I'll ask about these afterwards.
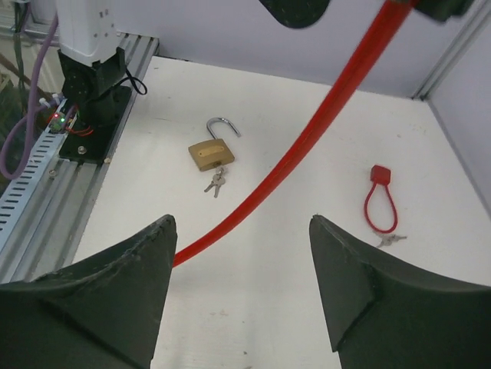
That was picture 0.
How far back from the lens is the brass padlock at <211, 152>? 52 centimeters
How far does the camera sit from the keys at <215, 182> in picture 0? 50 centimeters
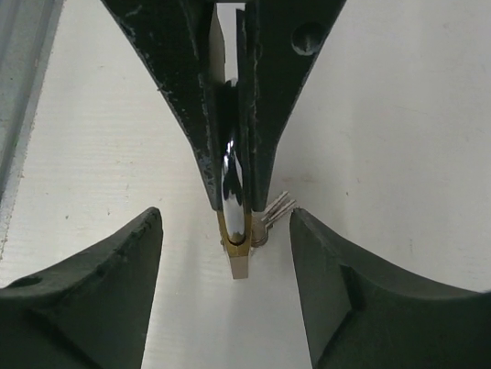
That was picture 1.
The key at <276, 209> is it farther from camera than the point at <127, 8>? Yes
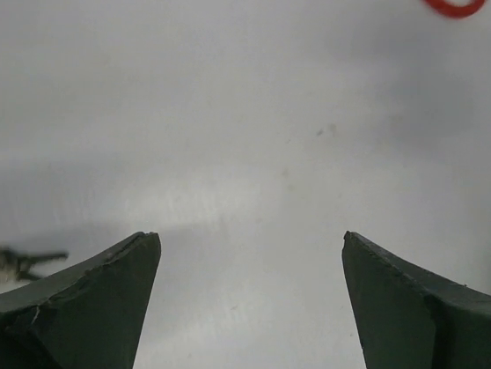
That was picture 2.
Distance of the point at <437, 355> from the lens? 7 centimeters
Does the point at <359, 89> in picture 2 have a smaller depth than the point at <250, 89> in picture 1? No
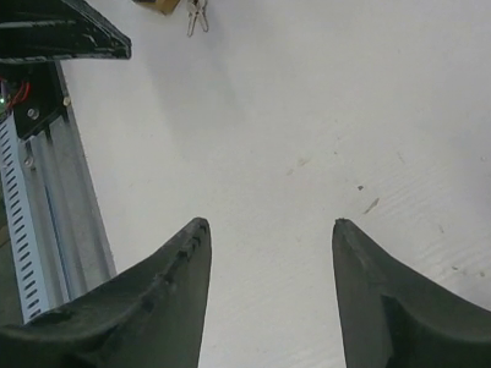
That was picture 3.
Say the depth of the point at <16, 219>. 54 centimeters
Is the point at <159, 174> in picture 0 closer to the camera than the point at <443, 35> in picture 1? No
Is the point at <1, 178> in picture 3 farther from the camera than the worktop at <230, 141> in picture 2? Yes
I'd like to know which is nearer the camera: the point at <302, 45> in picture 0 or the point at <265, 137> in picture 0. The point at <265, 137> in picture 0
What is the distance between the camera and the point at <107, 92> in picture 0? 48 centimeters
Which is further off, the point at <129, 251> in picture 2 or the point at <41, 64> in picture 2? The point at <41, 64> in picture 2
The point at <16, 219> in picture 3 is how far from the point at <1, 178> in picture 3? 7 centimeters
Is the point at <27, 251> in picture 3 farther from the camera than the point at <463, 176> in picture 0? No
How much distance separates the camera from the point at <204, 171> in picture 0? 51 centimeters
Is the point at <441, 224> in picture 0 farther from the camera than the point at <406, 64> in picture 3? Yes
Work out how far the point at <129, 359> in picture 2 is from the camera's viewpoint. 12 centimeters
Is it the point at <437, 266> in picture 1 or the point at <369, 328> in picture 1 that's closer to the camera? The point at <369, 328> in picture 1
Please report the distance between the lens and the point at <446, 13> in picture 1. 28 centimeters
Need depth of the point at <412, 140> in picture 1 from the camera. 25 centimeters
